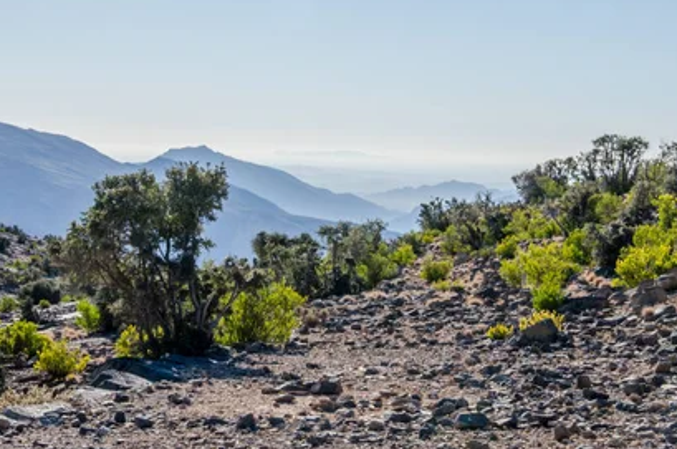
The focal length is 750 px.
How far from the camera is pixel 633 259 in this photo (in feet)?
87.2

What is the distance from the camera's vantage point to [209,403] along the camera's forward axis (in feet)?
52.5

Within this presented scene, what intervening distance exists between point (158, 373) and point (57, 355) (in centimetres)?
343

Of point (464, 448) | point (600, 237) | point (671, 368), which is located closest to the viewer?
point (464, 448)

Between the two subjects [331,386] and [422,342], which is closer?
[331,386]

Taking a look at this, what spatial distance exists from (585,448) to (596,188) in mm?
41339

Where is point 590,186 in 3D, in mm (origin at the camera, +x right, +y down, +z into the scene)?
(15541, -2345, 46029)

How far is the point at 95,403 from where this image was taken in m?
15.4

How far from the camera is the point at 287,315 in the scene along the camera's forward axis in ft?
87.6

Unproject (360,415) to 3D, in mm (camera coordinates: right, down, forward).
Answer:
(415, 3598, 14484)

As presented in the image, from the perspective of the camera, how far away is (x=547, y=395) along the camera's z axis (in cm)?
1485

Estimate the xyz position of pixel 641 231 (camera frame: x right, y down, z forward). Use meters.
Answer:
(12.34, 0.27, 30.37)

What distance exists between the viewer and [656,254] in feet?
86.7

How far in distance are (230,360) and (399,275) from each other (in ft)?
84.7

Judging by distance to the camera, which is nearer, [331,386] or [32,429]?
[32,429]

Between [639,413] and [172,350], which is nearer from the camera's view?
[639,413]

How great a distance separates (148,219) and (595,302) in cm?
1531

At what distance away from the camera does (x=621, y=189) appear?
52.7 m

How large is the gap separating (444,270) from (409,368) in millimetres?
22569

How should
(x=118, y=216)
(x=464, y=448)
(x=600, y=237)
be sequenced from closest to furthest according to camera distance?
1. (x=464, y=448)
2. (x=118, y=216)
3. (x=600, y=237)

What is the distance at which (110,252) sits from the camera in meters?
22.3

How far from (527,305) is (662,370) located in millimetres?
13556

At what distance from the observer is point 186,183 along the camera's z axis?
2312 centimetres
